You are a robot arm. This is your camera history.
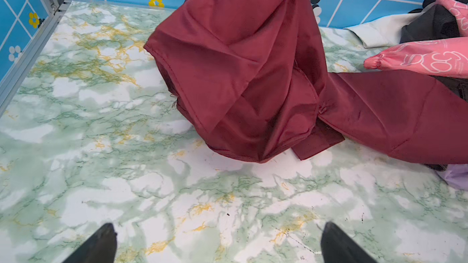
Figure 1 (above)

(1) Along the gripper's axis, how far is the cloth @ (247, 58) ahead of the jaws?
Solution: 13.2 centimeters.
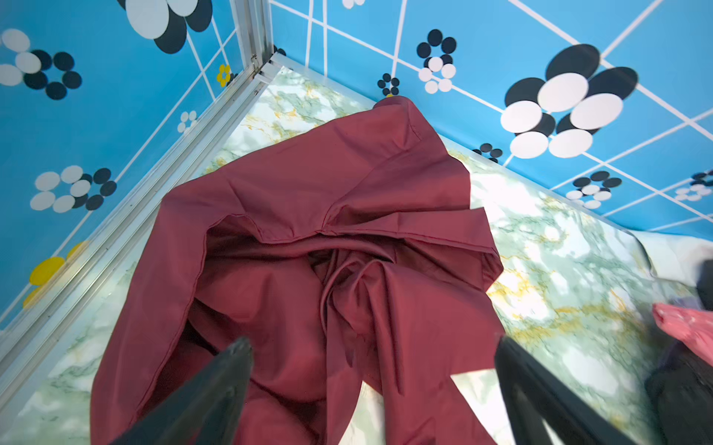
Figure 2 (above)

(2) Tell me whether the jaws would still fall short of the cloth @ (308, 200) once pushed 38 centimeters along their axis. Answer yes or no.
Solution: No.
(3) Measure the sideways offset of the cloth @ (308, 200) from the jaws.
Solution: Left by 5.8 centimeters.
